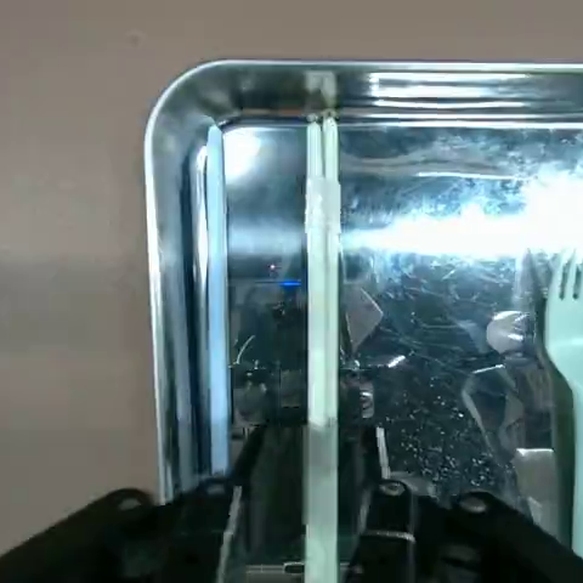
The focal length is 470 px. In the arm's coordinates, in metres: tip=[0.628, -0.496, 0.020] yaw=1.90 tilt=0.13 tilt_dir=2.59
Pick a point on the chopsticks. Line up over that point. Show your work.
Chopsticks: at (318, 303)
Where the gripper would land: (316, 437)
Offset right in the image ≈ 0.001 m
Offset up in the image ≈ 0.048 m
Image right, in the arm's axes = (cos(yaw), sin(yaw)) = (cos(1.90), sin(1.90)) = (-0.323, 0.946)
Image up, in the arm's axes = (-sin(yaw), cos(yaw)) = (-0.946, -0.323)
Move = offset right · image right + offset up · image up = 0.001 · (-0.323, 0.946) + 0.048 · (-0.946, -0.323) = (-0.046, -0.015) m
Target = tip + move = (0.628, -0.496) + (-0.046, -0.015) = (0.582, -0.511) m
Distance to move = √((-0.046)² + (-0.015)²) = 0.048 m
Lined up before the move (within 0.02 m)? 0.048 ≥ 0.02, so no
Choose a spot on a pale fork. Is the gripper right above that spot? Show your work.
Pale fork: at (577, 364)
Where the gripper would land: (316, 437)
Offset right in the image ≈ 0.098 m
Offset up in the image ≈ 0.025 m
Image right, in the arm's axes = (cos(yaw), sin(yaw)) = (cos(1.90), sin(1.90)) = (-0.323, 0.946)
Image up, in the arm's axes = (-sin(yaw), cos(yaw)) = (-0.946, -0.323)
Move = offset right · image right + offset up · image up = 0.098 · (-0.323, 0.946) + 0.025 · (-0.946, -0.323) = (-0.055, 0.085) m
Target = tip + move = (0.628, -0.496) + (-0.055, 0.085) = (0.573, -0.411) m
Distance to move = √((-0.055)² + 0.085²) = 0.101 m
Lined up (within 0.02 m)? 0.101 ≥ 0.02, so no
